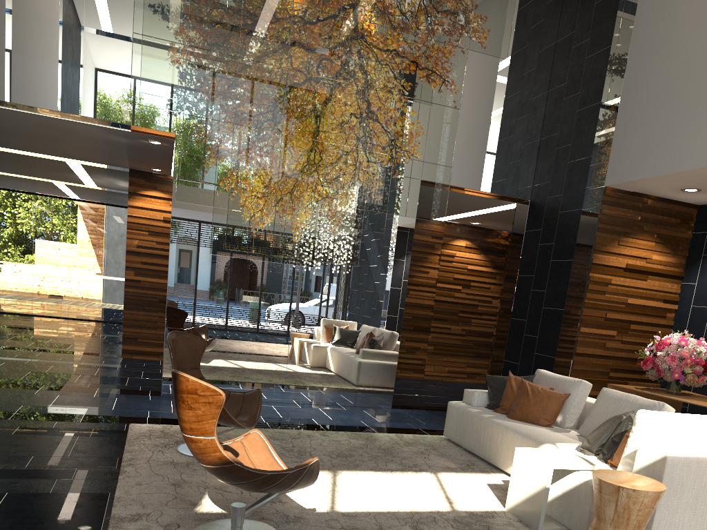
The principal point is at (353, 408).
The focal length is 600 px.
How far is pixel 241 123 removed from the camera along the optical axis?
5529 mm

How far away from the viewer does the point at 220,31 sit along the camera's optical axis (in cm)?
532

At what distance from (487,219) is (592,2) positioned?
3314mm

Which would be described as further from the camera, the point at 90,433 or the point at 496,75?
the point at 496,75

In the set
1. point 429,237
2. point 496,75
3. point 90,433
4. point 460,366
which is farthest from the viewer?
point 460,366

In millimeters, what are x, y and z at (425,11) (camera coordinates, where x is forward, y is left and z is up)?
(5812, -704, 3873)

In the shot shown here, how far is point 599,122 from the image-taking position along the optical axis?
6.44 meters

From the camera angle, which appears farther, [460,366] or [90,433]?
[460,366]

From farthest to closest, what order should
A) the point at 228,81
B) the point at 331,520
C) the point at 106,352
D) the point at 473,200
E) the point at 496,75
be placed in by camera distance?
the point at 106,352 → the point at 473,200 → the point at 496,75 → the point at 228,81 → the point at 331,520

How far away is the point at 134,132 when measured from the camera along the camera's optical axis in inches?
250

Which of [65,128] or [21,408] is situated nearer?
[21,408]

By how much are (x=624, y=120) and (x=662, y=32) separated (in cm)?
78

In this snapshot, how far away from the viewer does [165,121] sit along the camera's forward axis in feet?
20.2

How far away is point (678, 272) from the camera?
6.81 m

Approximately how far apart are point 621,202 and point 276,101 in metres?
3.76

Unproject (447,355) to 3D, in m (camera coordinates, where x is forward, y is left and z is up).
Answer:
(10.95, -1.73, 0.96)

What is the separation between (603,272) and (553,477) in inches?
135

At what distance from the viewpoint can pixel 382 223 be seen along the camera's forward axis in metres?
7.07

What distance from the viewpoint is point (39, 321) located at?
1317cm

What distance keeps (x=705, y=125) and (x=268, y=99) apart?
3887 millimetres

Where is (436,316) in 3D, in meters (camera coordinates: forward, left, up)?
(10.69, -1.48, 1.64)

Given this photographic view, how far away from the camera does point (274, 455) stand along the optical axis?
11.6ft

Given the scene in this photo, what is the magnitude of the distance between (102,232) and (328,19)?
10.6 m
